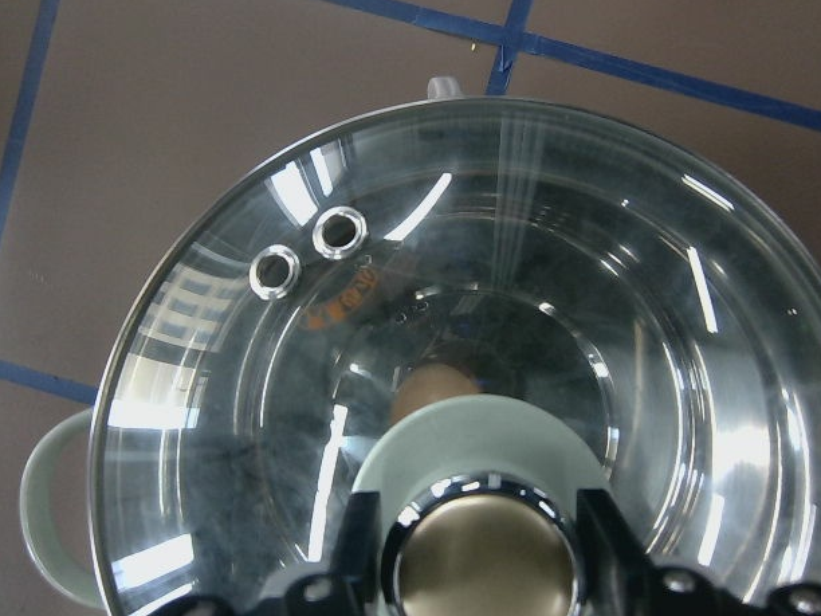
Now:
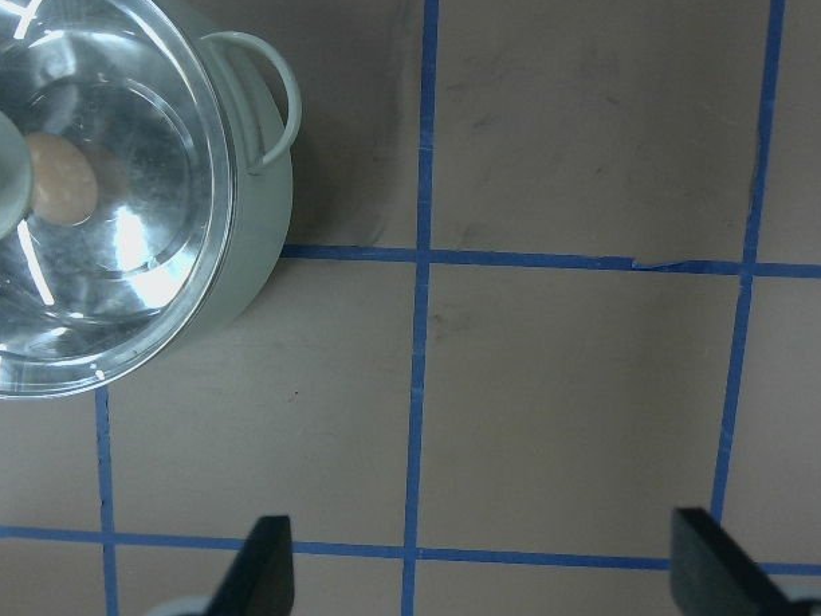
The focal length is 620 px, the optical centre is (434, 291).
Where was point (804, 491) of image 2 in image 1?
out of view
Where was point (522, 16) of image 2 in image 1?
out of view
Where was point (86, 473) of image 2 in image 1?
out of view
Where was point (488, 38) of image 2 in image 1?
out of view
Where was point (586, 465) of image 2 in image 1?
out of view
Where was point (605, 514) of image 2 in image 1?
out of view
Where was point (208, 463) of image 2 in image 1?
out of view
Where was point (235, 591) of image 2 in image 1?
on the gripper
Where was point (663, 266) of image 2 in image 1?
out of view
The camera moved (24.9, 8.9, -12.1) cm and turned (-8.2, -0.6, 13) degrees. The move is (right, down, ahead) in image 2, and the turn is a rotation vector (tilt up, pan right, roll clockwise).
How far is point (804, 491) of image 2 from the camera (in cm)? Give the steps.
In image 1: out of view, so can't triangulate
Estimated depth ~ 48.2 cm
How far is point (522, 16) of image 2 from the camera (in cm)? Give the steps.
In image 1: out of view, so can't triangulate
Estimated depth ~ 42.7 cm
